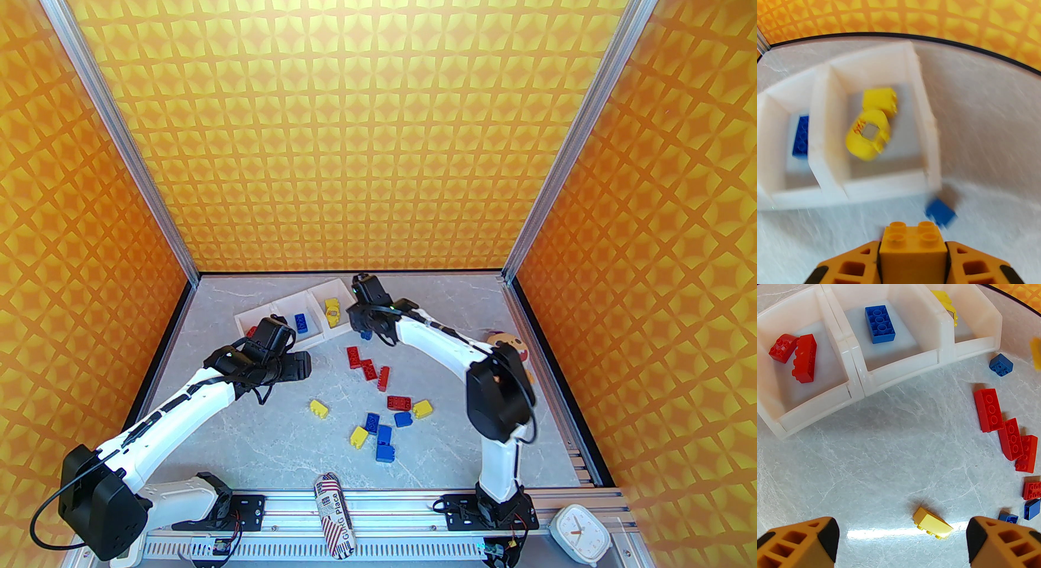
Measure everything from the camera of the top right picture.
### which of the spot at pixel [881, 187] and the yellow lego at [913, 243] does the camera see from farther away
The spot at pixel [881, 187].

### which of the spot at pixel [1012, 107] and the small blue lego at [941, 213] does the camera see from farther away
The spot at pixel [1012, 107].

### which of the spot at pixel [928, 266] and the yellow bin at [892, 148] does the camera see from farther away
The yellow bin at [892, 148].

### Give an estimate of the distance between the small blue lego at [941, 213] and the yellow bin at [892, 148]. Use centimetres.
10.7 cm.

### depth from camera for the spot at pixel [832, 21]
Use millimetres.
336 mm.

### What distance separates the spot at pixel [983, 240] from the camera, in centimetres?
19.5 cm.

